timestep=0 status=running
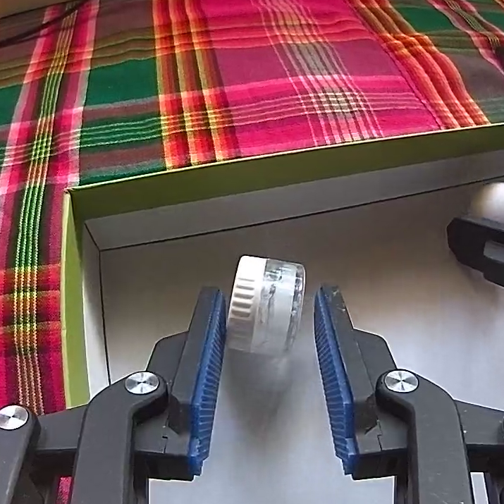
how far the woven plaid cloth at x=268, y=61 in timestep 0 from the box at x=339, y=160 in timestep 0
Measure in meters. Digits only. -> 0.097
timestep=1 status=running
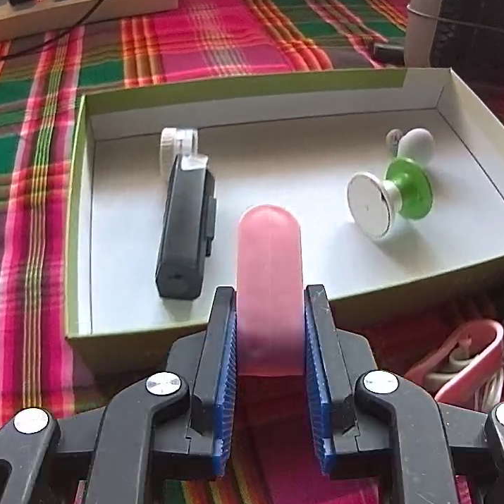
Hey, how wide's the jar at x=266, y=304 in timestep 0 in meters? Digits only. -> 0.019
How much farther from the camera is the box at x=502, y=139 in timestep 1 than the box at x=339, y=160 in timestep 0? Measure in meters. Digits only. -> 0.097
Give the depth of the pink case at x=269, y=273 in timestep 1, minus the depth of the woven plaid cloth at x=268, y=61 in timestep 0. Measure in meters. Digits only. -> -0.103
